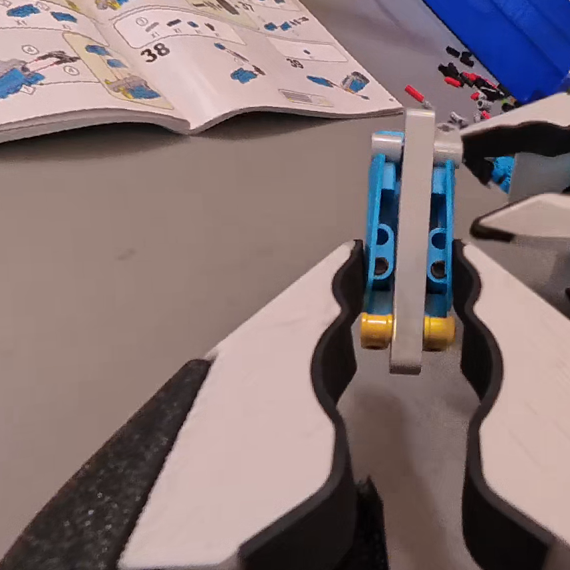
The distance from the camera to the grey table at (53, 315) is 18.2 centimetres.
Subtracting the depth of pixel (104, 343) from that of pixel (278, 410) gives -9.7 centimetres.
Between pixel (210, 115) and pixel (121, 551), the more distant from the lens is pixel (210, 115).
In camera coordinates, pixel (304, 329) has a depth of 10.2 centimetres.
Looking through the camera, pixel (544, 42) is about 49.0 centimetres away.
